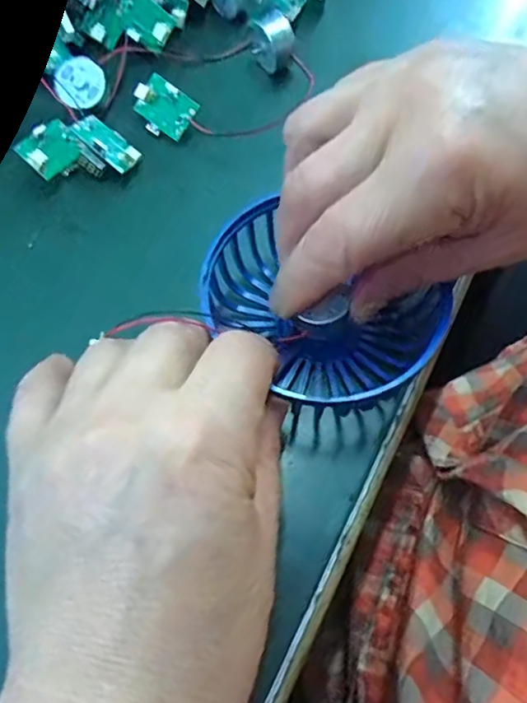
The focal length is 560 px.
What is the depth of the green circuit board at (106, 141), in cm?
26.5
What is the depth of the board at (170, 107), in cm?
27.0
